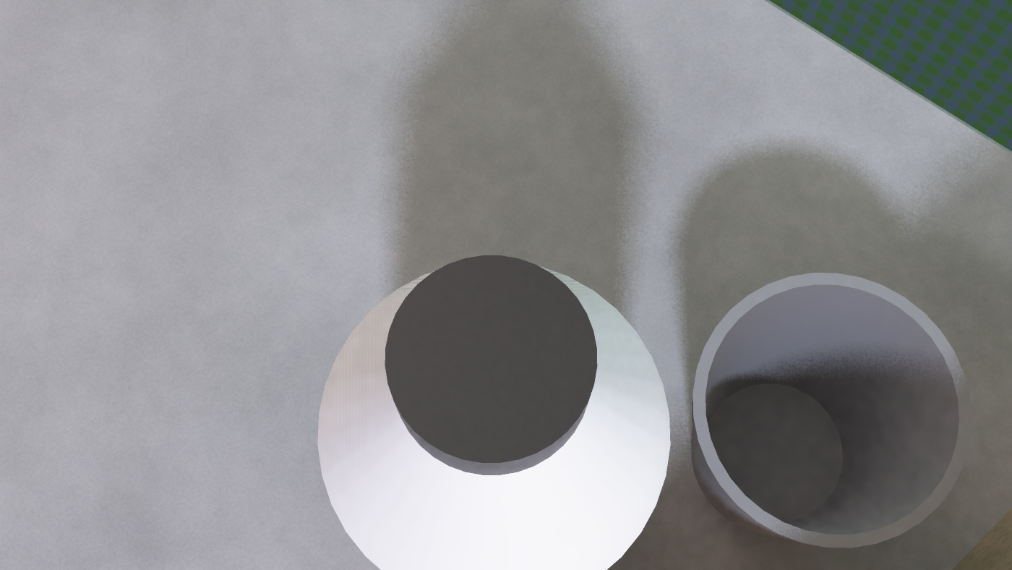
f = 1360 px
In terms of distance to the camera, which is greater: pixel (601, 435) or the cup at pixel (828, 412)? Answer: The cup at pixel (828, 412).
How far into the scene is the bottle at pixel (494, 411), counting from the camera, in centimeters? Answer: About 18.9 centimeters.
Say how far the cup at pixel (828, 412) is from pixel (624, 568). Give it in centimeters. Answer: About 7.4 centimeters.
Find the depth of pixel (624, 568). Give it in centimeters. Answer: About 38.6 centimeters.
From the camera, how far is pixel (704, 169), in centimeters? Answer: About 41.8 centimeters.
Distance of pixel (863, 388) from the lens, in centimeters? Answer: About 36.8 centimeters.
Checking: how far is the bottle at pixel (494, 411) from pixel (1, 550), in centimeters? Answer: About 25.1 centimeters.
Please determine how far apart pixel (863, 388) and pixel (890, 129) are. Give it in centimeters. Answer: About 9.6 centimeters.
